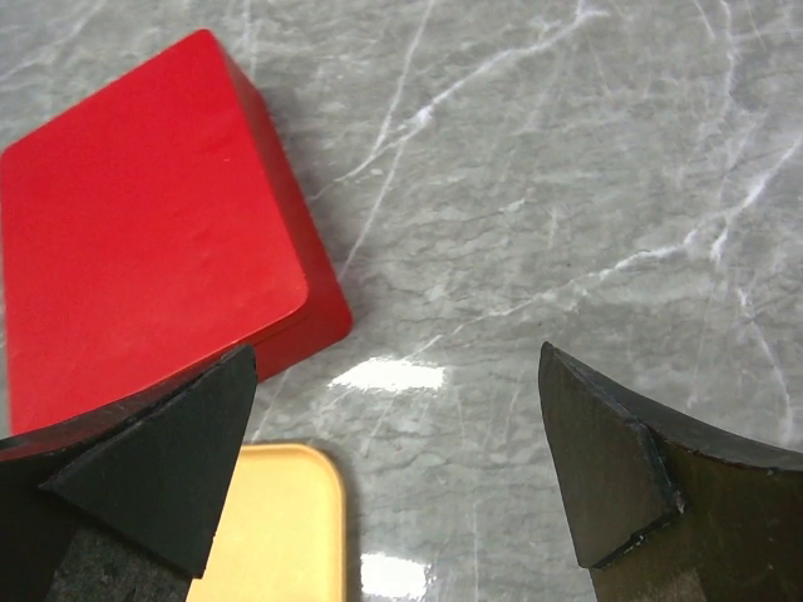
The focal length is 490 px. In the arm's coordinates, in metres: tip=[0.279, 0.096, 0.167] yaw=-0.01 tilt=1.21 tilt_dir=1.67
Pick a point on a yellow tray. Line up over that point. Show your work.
Yellow tray: pixel (280, 539)
Spot straight below the gripper: (478, 410)
Gap right in the image ≈ -0.124 m
Gap up in the image ≈ -0.075 m
Image right, in the arm's axes = (cos(yaw), sin(yaw)) = (cos(-0.01), sin(-0.01)) = (1.000, -0.010)
Image up, in the arm's axes = (-sin(yaw), cos(yaw)) = (0.010, 1.000)
Move = gap right × image right + gap up × image up = -0.124 × (1.000, -0.010) + (-0.075) × (0.010, 1.000) = (-0.125, -0.074) m
Goal = tip + move = (0.279, 0.096) + (-0.125, -0.074) = (0.154, 0.022) m
Distance to move = √((-0.125)² + (-0.074)²) = 0.145 m
Lined up already (within 0.02 m)? 0.145 ≥ 0.02, so no
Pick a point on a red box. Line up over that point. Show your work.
Red box: pixel (163, 247)
Spot straight below the gripper: (478, 410)
Gap right in the image ≈ -0.179 m
Gap up in the image ≈ 0.095 m
Image right, in the arm's axes = (cos(yaw), sin(yaw)) = (cos(-0.01), sin(-0.01)) = (1.000, -0.010)
Image up, in the arm's axes = (-sin(yaw), cos(yaw)) = (0.010, 1.000)
Move = gap right × image right + gap up × image up = -0.179 × (1.000, -0.010) + 0.095 × (0.010, 1.000) = (-0.178, 0.097) m
Goal = tip + move = (0.279, 0.096) + (-0.178, 0.097) = (0.101, 0.193) m
Distance to move = √((-0.178)² + 0.097²) = 0.203 m
Lined up already (within 0.02 m)? 0.203 ≥ 0.02, so no
